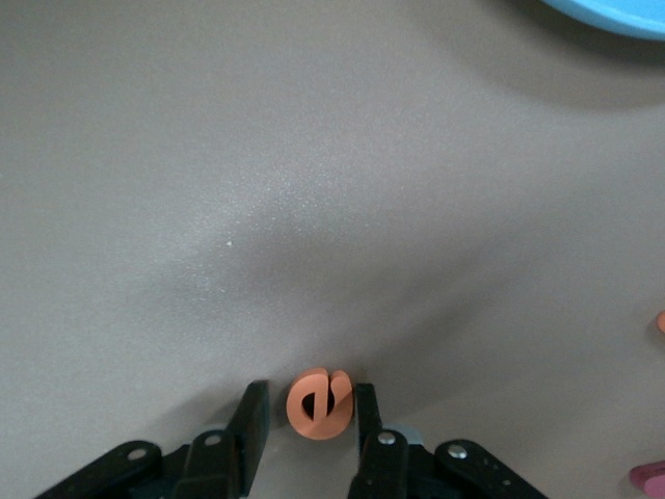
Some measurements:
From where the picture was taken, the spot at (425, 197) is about 15.8 centimetres away.
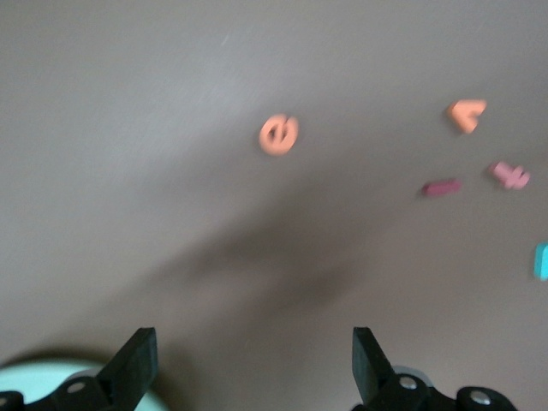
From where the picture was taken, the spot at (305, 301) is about 27.6 centimetres away.
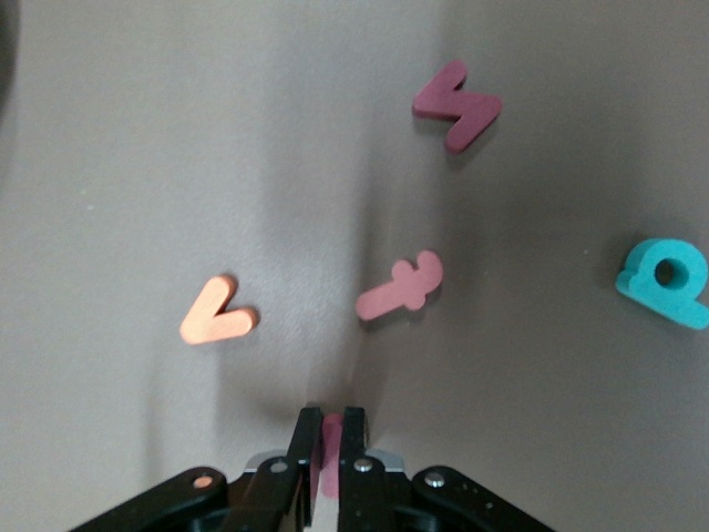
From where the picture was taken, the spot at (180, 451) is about 16.1 centimetres away.
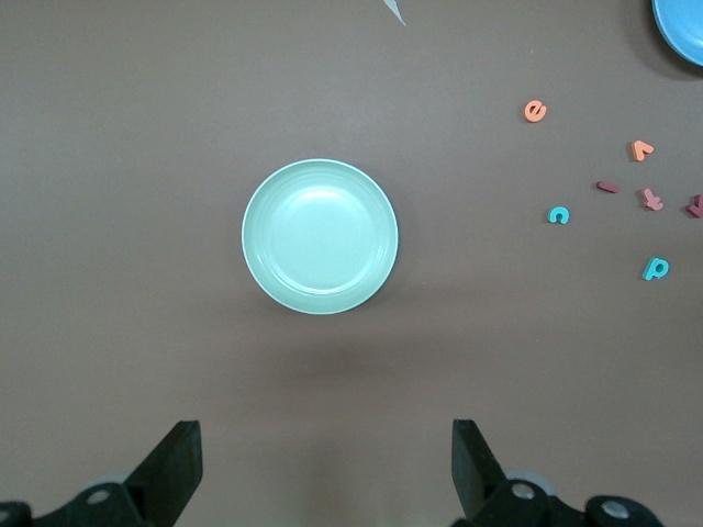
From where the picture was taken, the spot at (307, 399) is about 59.9 centimetres away.
